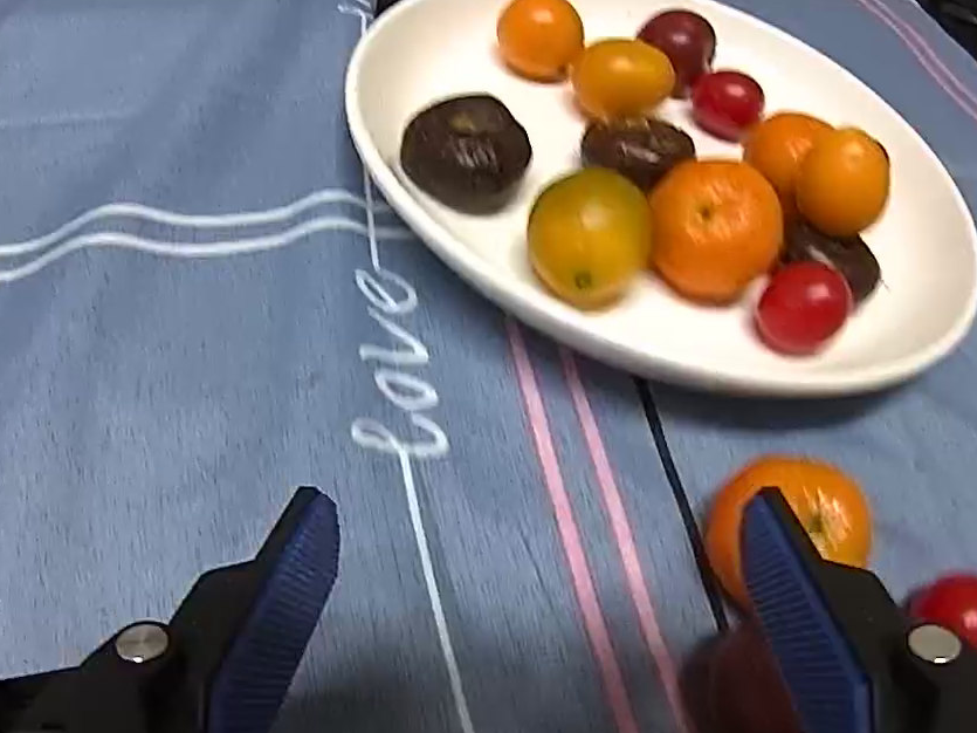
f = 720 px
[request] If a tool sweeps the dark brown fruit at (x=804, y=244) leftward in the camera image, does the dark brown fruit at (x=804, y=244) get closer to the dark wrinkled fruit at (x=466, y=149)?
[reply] yes
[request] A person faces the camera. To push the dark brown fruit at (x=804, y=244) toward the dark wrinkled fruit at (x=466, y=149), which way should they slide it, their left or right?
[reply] right
